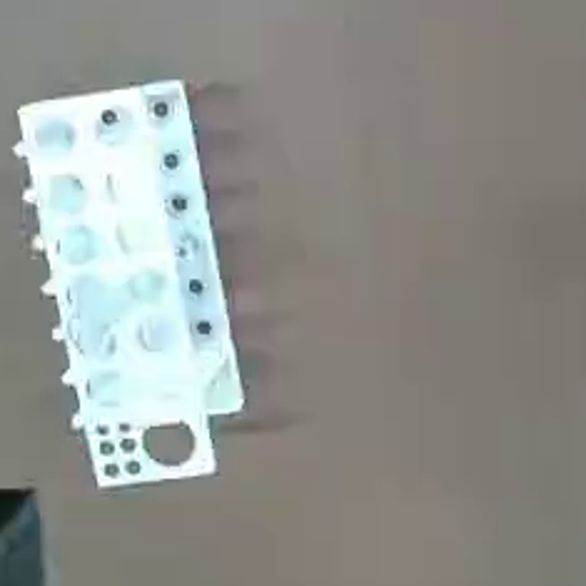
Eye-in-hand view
true length of the test tube rack seen at [133, 288]: 22.1 centimeters
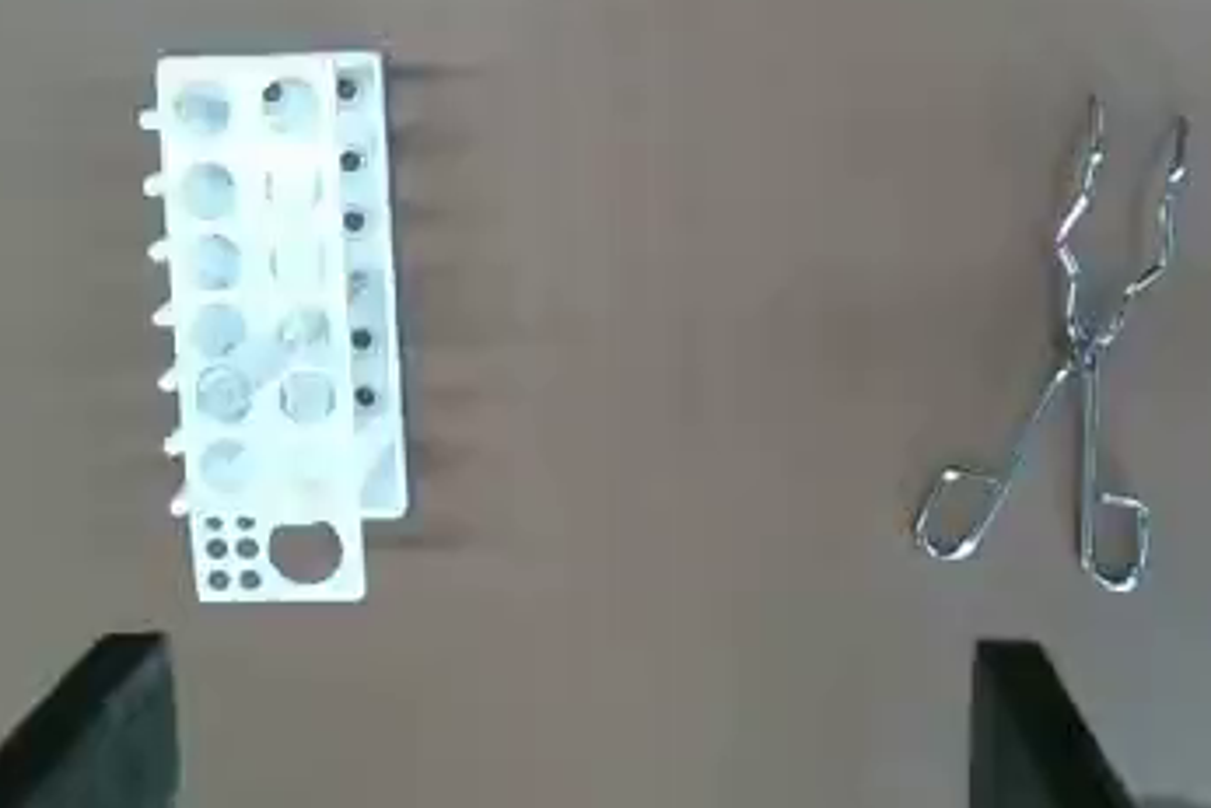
true length of the test-tube rack seen at [271, 330]: 21.9 centimeters
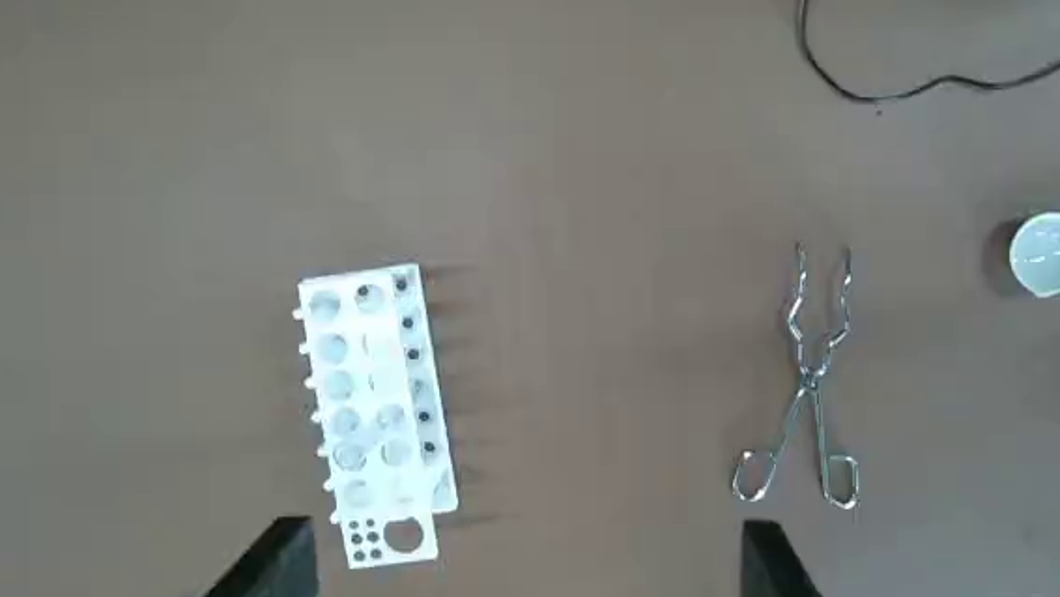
true length of the white test tube rack seen at [372, 418]: 22.2 centimeters
